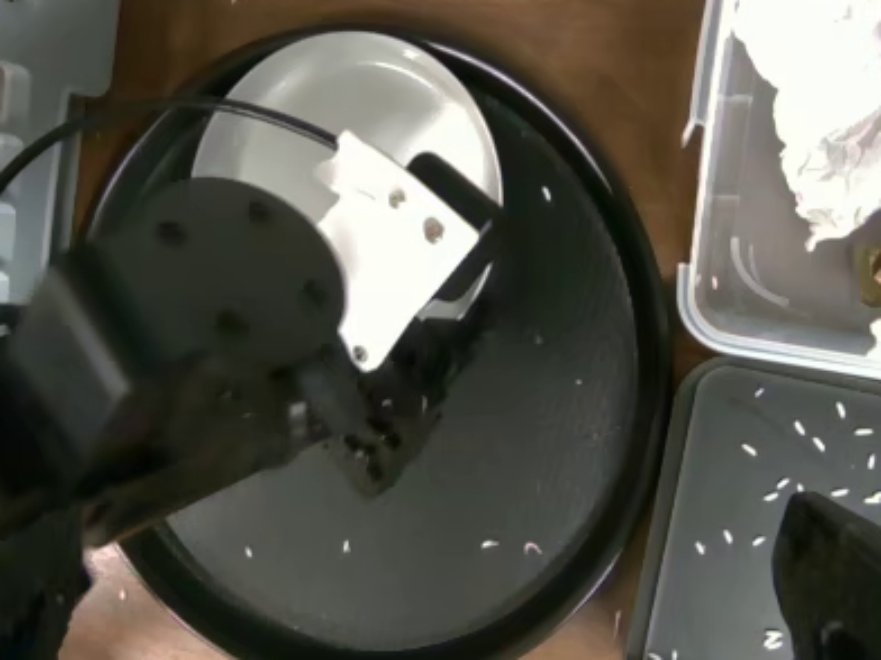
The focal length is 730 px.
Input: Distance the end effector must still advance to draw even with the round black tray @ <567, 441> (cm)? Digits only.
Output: 22.7
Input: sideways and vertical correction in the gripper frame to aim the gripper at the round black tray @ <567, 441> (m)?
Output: right 0.072 / down 0.166
